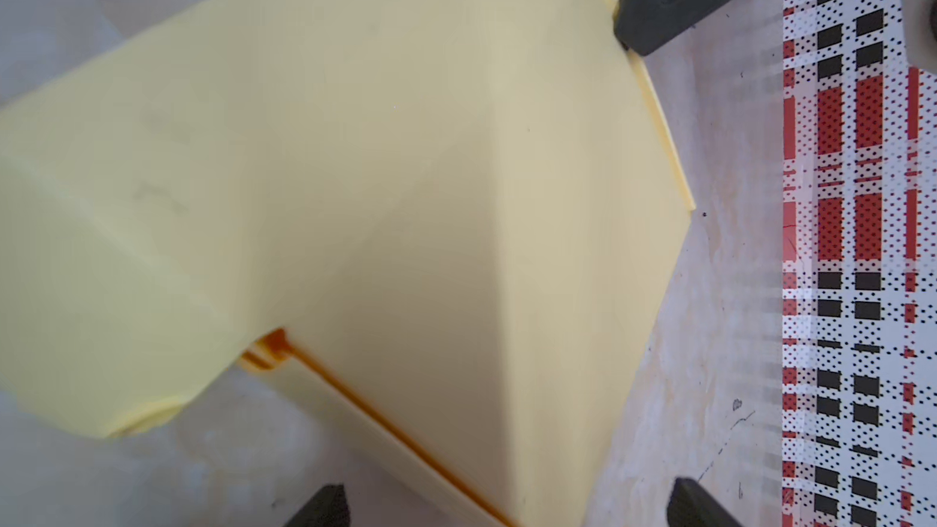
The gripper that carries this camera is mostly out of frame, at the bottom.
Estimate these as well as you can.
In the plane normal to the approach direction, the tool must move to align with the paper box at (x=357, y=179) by 2.9 cm to the left and 7.0 cm up.
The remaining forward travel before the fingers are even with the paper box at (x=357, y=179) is 1.5 cm.
